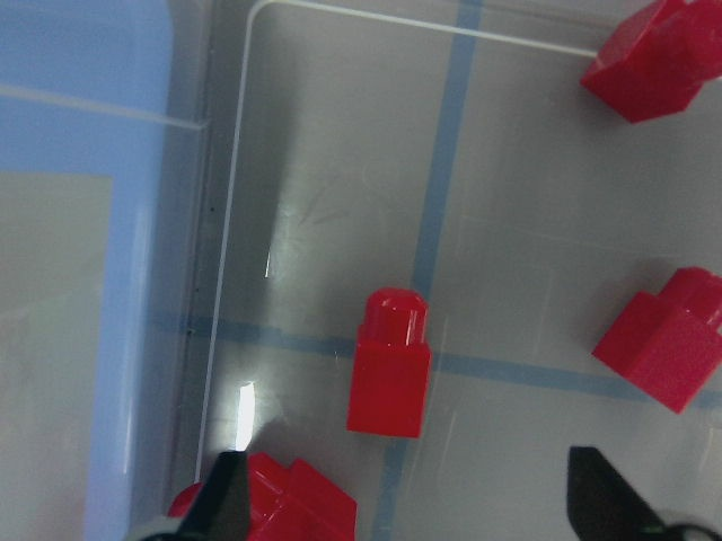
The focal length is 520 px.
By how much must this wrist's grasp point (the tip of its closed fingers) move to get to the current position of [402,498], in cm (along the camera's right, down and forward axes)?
(0.7, 5.5, 10.0)

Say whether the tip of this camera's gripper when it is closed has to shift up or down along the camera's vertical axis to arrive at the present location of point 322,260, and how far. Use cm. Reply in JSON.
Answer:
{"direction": "up", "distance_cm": 6.3}

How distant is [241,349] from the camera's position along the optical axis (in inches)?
9.70

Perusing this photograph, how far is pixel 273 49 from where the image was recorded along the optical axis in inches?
8.80

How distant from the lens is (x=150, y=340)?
0.733 ft

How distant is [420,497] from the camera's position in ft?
0.852

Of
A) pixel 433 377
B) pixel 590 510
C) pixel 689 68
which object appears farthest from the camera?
pixel 433 377

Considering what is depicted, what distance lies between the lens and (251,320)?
24.4 cm

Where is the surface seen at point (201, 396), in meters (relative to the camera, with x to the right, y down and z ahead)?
(-0.078, 0.059, 0.250)

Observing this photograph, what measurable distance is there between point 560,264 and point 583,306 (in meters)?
0.023

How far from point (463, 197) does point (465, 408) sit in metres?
0.101

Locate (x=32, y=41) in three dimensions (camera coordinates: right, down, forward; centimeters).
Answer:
(-13.3, -9.3, 20.8)

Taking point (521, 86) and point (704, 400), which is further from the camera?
point (704, 400)

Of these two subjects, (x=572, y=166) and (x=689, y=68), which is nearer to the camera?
(x=689, y=68)

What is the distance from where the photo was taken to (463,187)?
23.4 centimetres

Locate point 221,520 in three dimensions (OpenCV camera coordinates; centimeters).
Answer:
(-3.2, 5.6, 11.9)

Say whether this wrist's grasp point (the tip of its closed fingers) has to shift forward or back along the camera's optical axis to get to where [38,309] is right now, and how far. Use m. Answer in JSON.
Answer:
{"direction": "back", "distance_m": 0.022}

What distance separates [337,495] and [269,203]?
0.140m

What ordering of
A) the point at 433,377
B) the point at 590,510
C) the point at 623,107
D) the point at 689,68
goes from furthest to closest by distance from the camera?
1. the point at 433,377
2. the point at 623,107
3. the point at 689,68
4. the point at 590,510

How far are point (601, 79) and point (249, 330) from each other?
0.612 feet

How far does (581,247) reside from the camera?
0.239 meters

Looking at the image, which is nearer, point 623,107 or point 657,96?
point 657,96

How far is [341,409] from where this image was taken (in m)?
0.252

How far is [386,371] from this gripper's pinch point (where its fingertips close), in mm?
52

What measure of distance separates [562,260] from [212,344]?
0.167 m

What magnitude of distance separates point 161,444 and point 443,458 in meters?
0.135

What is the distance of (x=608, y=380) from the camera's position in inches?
9.84
